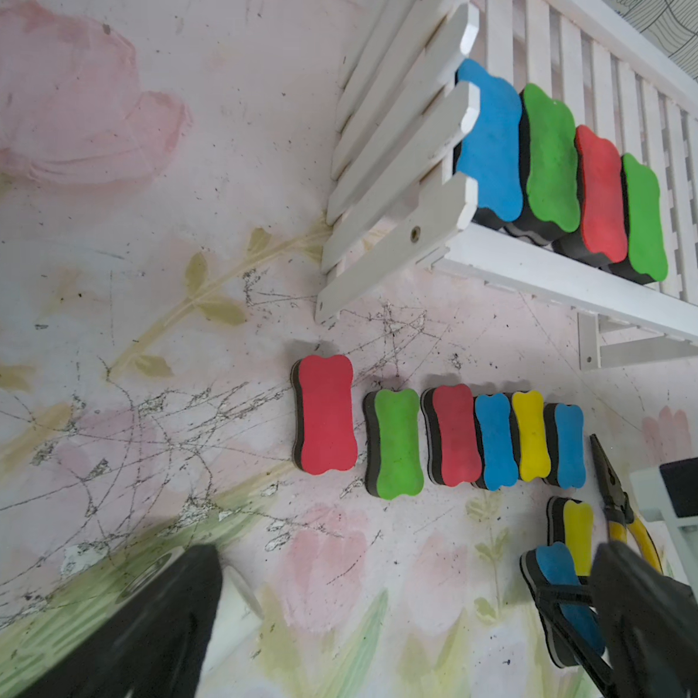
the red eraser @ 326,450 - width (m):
0.035
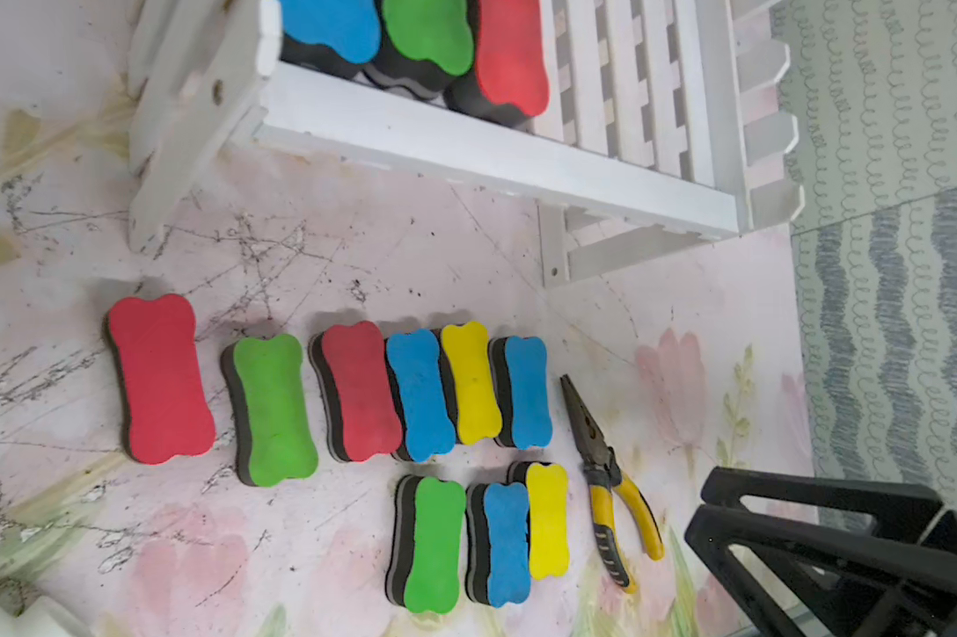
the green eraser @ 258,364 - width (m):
0.035
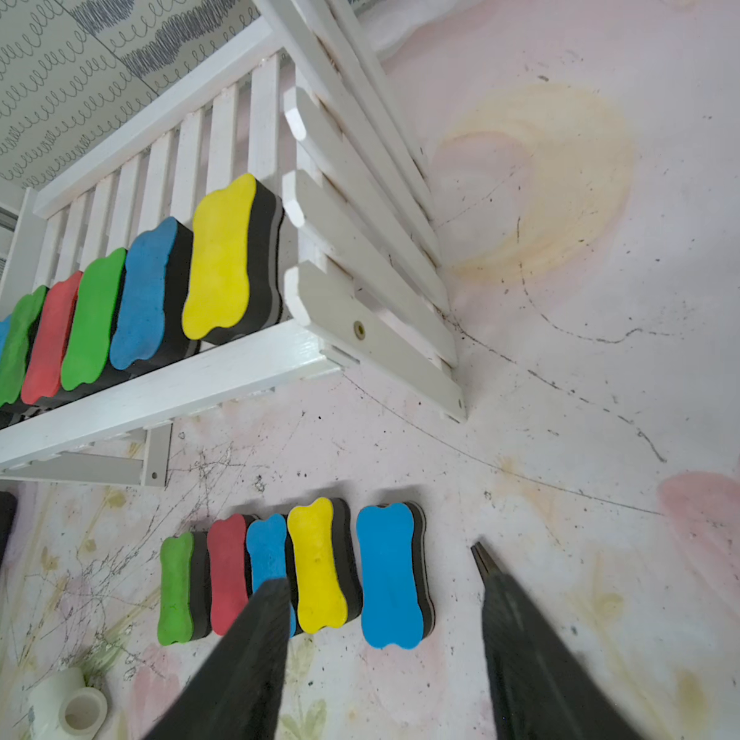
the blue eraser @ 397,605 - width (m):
0.036
